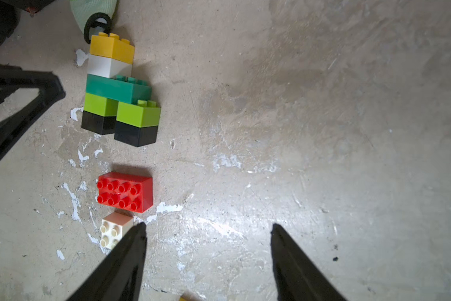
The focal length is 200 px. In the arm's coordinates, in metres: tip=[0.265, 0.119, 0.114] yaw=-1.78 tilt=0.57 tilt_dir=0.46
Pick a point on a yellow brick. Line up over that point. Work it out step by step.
Yellow brick: at (107, 46)
Where the gripper would land: (246, 175)
Offset right in the picture ≈ -0.138 m
Offset up in the picture ≈ 0.121 m
Picture right, in the arm's axes = (cos(yaw), sin(yaw)) = (cos(-1.78), sin(-1.78)) = (-0.208, -0.978)
Picture up, in the arm's axes = (-sin(yaw), cos(yaw)) = (0.978, -0.208)
Move = offset right · picture right + offset up · picture up = -0.138 · (-0.208, -0.978) + 0.121 · (0.978, -0.208) = (0.147, 0.110) m
Goal = tip + move = (0.265, 0.119) + (0.147, 0.110) = (0.412, 0.229) m
Distance to move = √(0.147² + 0.110²) = 0.184 m
Lined up already (within 0.02 m)? 0.184 ≥ 0.02, so no
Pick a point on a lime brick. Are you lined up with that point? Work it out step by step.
Lime brick: at (141, 114)
Where the gripper would land: (246, 175)
Offset right in the picture ≈ -0.098 m
Offset up in the picture ≈ 0.055 m
Picture right, in the arm's axes = (cos(yaw), sin(yaw)) = (cos(-1.78), sin(-1.78)) = (-0.208, -0.978)
Picture up, in the arm's axes = (-sin(yaw), cos(yaw)) = (0.978, -0.208)
Move = offset right · picture right + offset up · picture up = -0.098 · (-0.208, -0.978) + 0.055 · (0.978, -0.208) = (0.074, 0.084) m
Goal = tip + move = (0.265, 0.119) + (0.074, 0.084) = (0.339, 0.203) m
Distance to move = √(0.074² + 0.084²) = 0.112 m
Lined up (within 0.02 m)? 0.112 ≥ 0.02, so no
